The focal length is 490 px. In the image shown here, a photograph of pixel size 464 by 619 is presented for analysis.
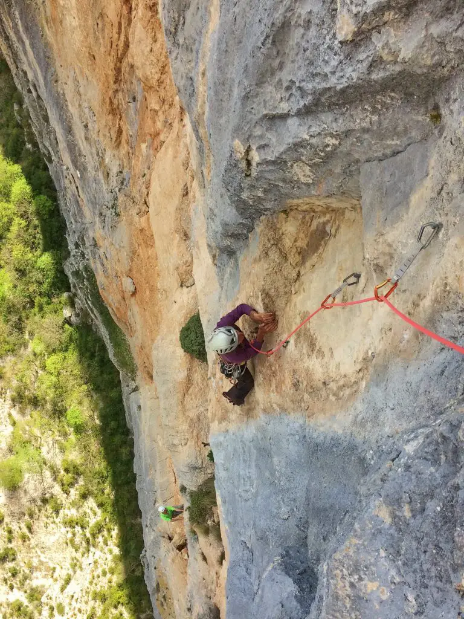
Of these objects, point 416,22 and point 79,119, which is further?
point 79,119

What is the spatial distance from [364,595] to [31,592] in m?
13.9

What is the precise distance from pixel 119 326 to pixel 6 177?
7619 mm

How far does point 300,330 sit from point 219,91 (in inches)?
106

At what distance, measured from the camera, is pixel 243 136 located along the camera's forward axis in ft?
15.2

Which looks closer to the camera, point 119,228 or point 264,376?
point 264,376

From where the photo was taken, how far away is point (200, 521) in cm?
943

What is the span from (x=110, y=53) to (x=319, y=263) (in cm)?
710

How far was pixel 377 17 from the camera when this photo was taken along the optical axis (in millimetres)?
3133

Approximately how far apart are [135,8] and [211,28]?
494cm

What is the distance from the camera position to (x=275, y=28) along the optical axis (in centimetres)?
378

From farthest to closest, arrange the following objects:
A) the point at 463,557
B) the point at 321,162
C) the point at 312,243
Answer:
the point at 312,243
the point at 321,162
the point at 463,557

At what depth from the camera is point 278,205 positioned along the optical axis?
5375 millimetres

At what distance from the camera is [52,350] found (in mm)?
16047

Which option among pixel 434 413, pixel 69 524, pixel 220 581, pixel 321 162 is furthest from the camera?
pixel 69 524

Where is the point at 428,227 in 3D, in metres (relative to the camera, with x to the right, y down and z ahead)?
(1.42, -0.59, 3.58)

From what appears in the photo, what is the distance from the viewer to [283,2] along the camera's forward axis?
365 centimetres

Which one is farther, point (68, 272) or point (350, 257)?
point (68, 272)

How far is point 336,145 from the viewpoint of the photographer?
13.3ft

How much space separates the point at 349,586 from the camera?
3.39m

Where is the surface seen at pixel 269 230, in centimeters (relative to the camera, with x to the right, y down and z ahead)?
(45, -95, 594)

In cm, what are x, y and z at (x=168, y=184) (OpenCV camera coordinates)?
(-117, -232, 916)

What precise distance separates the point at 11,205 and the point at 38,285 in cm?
291
